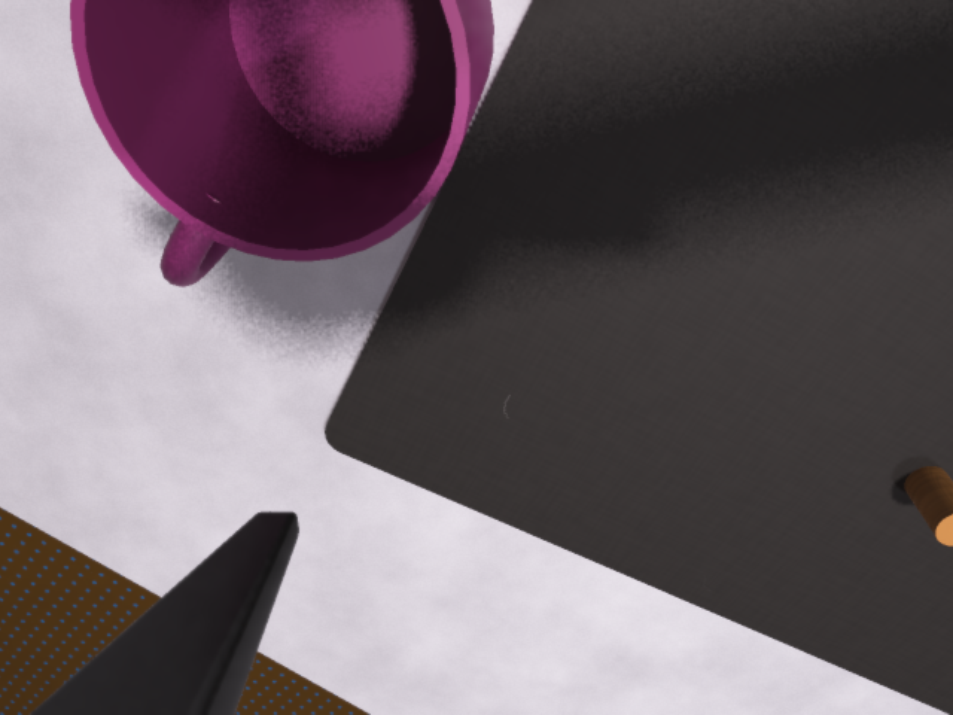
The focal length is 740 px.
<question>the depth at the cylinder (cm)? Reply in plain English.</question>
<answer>Along the camera's viewing axis, the cylinder is 28.8 cm out.</answer>
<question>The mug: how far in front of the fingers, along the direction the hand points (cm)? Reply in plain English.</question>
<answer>Along where the gripper points, the separation between its tips and the mug is 17.0 cm.</answer>
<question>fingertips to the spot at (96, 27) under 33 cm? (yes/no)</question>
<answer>yes</answer>
